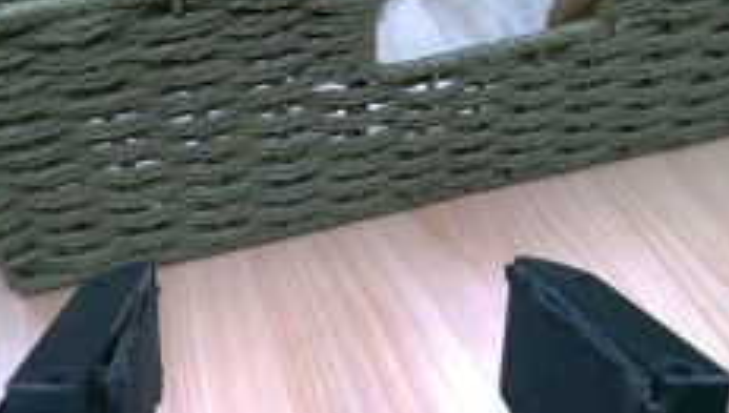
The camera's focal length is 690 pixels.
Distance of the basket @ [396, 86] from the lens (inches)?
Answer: Approx. 10 inches
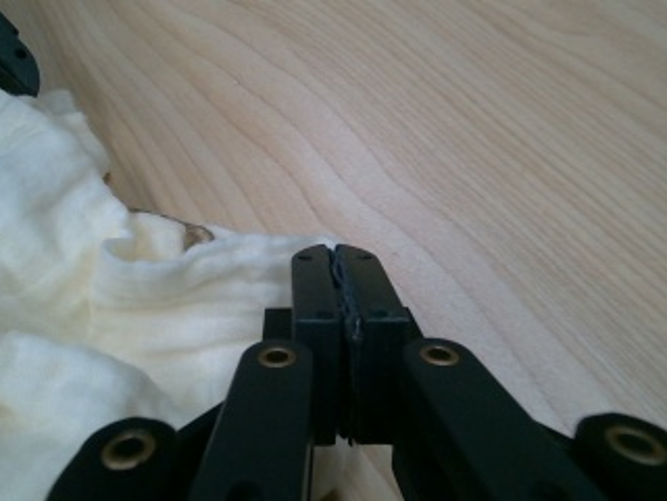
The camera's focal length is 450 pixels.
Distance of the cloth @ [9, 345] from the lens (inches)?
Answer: Approx. 3 inches
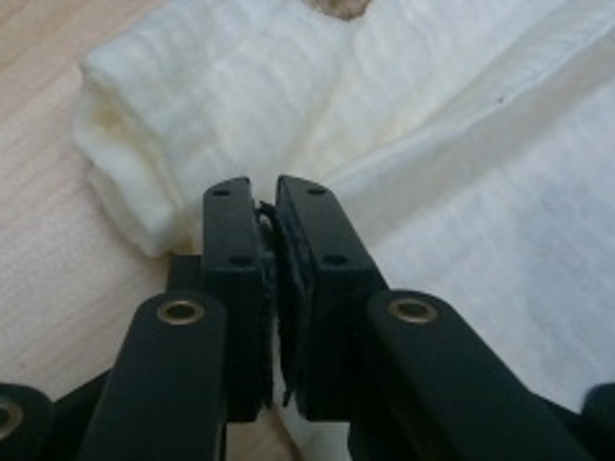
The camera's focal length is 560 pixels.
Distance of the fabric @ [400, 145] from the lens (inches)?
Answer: Approx. 5 inches
